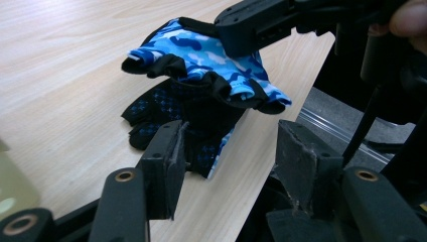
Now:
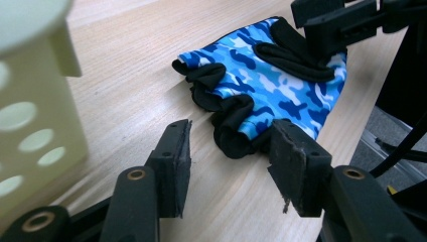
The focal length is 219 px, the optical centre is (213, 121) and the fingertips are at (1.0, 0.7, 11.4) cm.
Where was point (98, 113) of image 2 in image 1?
[50, 166]
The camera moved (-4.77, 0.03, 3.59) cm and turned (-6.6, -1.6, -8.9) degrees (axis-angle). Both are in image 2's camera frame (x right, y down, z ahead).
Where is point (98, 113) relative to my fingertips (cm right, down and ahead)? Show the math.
In image 1: (50, 166)
Lens distortion: small
With the camera's turn undone = (50, 166) rotated by (6.6, 1.6, 8.9) degrees = (58, 115)
Parallax in x = 58 - 98 = -40 px
Pixels from centre = 58 - 213 = -155 px
Depth = (focal length * move right - pixels from centre * move ahead) / parallax = (219 * (-4.77) - (-155) * 3.59) / (-40) = (-1044.63 - (-556.45)) / (-40) = -488.18 / (-40) = 12.2 cm
Right of the camera = (x - centre x) * depth / focal length = (98 - 213) * 12.2 / 219 = -6.4 cm
Down from the camera = (y - centre y) * depth / focal length = (113 - 121) * 12.2 / 219 = -0.4 cm
Offset = (right, down, depth) - fingertips = (-6.4, -0.4, 12.2) - (1.0, 0.7, 11.4) = (-7.4, -1.1, 0.8) cm
Is that point where the fingertips would close? no
